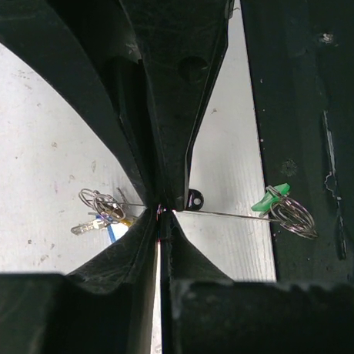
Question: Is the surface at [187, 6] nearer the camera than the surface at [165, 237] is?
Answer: yes

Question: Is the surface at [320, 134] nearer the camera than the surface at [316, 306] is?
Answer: no

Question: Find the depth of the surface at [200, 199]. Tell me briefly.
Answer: Depth: 12.1in.

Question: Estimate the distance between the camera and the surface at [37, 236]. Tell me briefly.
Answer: The surface at [37, 236] sits about 12.1in away.

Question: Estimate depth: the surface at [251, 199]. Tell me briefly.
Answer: Around 12.1in.

